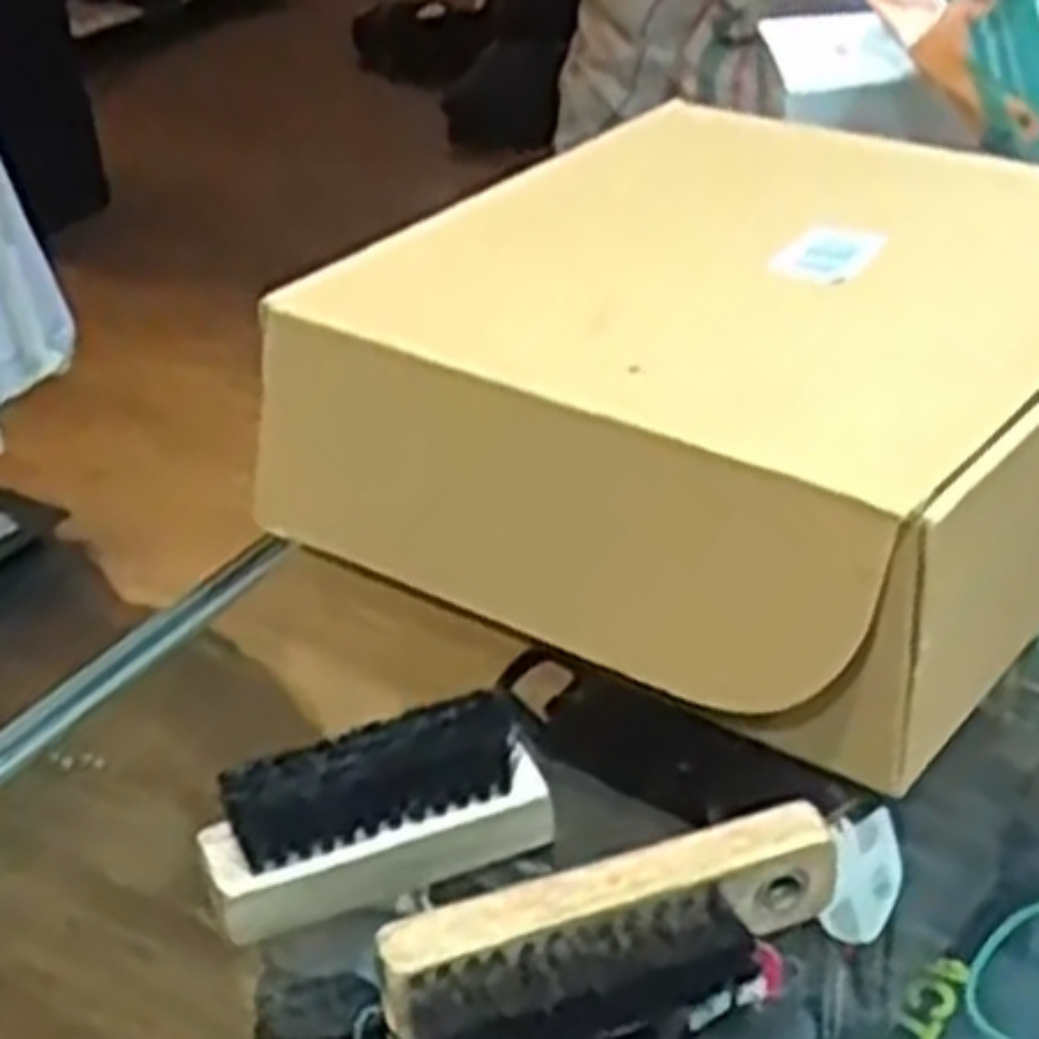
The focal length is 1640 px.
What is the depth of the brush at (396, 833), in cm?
47.2
